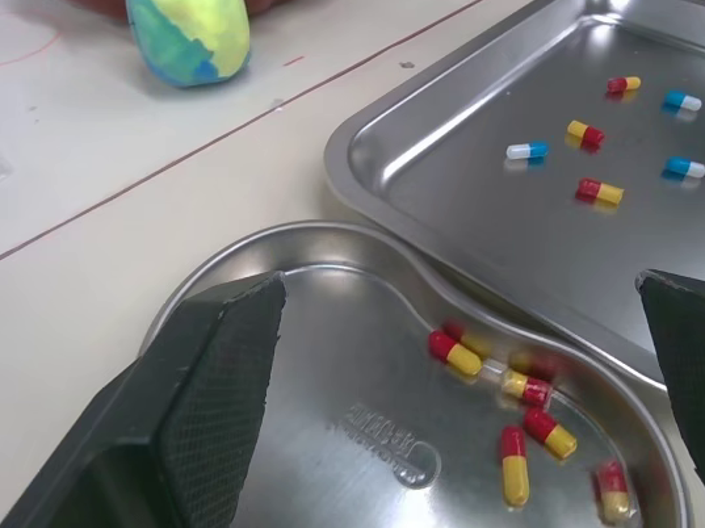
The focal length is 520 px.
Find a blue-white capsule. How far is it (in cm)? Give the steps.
Location: (684, 167)
Opposite edges: (667, 162), (704, 173)
Size in pixels = sqrt((704 - 667)^2 + (173 - 162)^2) = 39 px
Real size: about 1.9 cm
Distance = focal length * real size / size in pixels = 520 * 1.9 / 39 = 25.3 cm
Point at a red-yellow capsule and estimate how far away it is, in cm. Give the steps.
Location: (512, 443)
Opposite edges: (511, 426), (517, 506)
Size in pixels = sqrt((517 - 511)^2 + (506 - 426)^2) = 80 px
Real size: about 2.3 cm
Distance = focal length * real size / size in pixels = 520 * 2.3 / 80 = 14.9 cm
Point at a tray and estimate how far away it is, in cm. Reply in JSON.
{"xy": [415, 160], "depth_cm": 27.0}
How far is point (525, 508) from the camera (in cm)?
15.4
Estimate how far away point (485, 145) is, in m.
0.281
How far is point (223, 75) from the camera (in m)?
0.297
